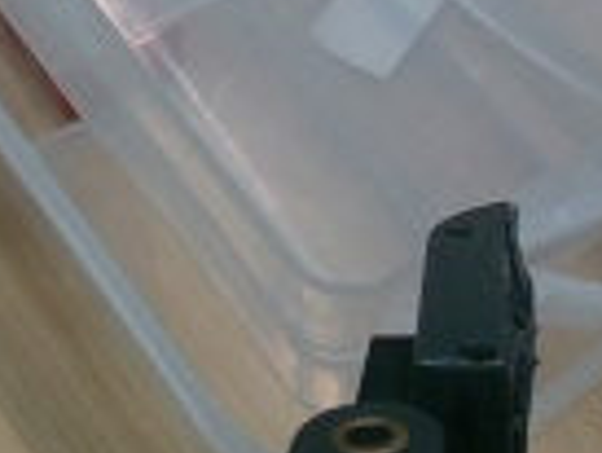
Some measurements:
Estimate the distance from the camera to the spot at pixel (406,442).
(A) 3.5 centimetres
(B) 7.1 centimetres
B

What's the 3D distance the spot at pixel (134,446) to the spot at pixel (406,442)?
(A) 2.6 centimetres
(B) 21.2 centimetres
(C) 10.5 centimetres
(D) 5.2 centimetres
B

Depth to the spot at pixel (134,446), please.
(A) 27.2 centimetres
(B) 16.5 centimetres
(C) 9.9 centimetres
A

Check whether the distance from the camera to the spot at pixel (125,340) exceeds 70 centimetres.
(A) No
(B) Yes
A

